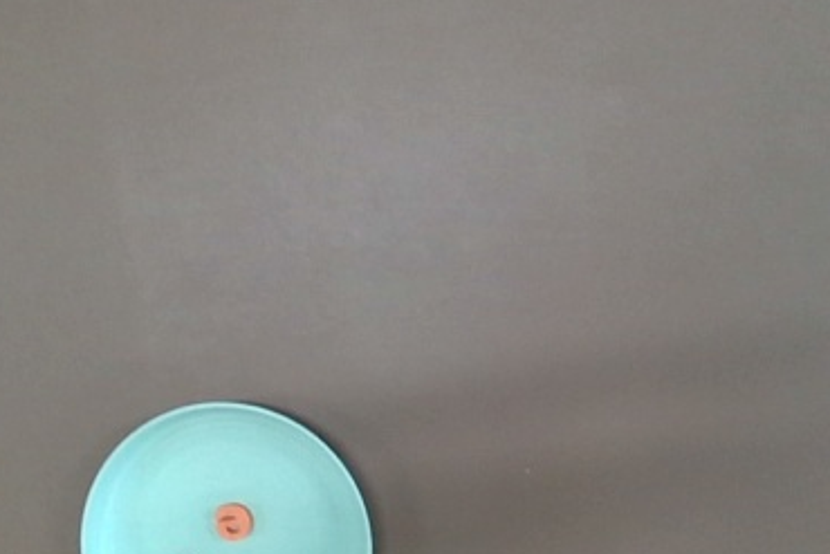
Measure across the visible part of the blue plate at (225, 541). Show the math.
Real size ~ 19.9 cm
Edge pixels: (81, 547), (371, 547)
Size in pixels = 371 - 81 = 290 px
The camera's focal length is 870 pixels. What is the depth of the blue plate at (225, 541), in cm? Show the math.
Distance = focal length * real size / size in pixels = 870 * 19.9 / 290 = 59.7 cm
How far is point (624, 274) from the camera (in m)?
0.578
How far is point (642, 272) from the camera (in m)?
0.577
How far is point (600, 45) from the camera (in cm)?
57.1
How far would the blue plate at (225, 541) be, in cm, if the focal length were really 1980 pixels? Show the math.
Distance = focal length * real size / size in pixels = 1980 * 19.9 / 290 = 135.9 cm
